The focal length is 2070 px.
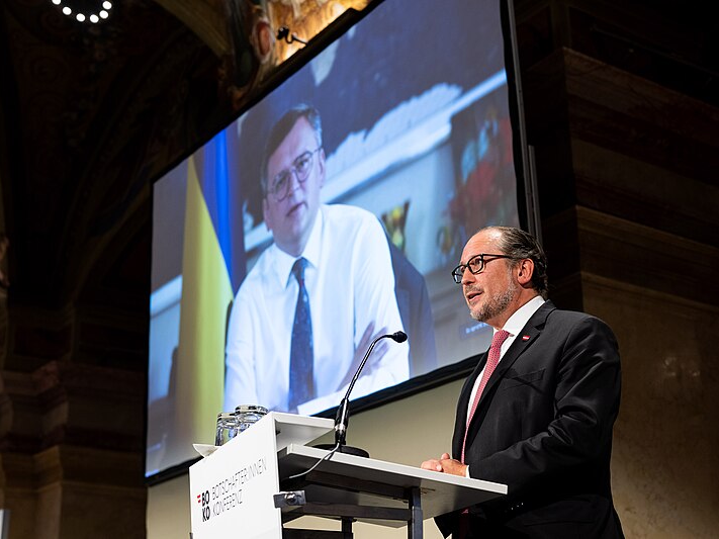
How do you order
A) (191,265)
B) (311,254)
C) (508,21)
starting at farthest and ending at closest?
(191,265) > (311,254) > (508,21)

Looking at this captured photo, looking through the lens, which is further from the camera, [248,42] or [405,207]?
[248,42]

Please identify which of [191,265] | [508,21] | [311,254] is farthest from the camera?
[191,265]

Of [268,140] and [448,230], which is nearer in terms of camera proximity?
[448,230]

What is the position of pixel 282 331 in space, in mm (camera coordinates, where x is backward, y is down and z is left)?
(-9838, 294, 366)

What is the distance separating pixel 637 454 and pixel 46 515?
32.6 ft

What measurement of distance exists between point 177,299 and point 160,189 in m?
1.02

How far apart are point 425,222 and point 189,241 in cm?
335

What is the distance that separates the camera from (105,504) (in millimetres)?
18240

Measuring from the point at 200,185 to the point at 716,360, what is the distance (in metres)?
3.15

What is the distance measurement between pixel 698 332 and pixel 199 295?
9.16 ft

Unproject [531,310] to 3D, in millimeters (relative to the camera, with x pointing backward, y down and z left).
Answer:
(-5082, 102, -423)

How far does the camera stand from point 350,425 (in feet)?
31.5

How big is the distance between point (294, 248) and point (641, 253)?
5.52 feet

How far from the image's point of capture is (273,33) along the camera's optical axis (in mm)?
12356

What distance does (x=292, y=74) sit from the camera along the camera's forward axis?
1052 centimetres

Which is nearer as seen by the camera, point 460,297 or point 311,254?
point 460,297

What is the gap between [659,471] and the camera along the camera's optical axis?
914 cm

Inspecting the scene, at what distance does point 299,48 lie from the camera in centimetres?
1184

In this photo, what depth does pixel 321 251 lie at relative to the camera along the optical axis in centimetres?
966

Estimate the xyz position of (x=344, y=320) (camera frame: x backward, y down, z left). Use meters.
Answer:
(-9.16, 0.22, 0.07)

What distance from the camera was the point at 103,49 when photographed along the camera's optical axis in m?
17.7

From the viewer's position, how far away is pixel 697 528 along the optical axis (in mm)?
9177
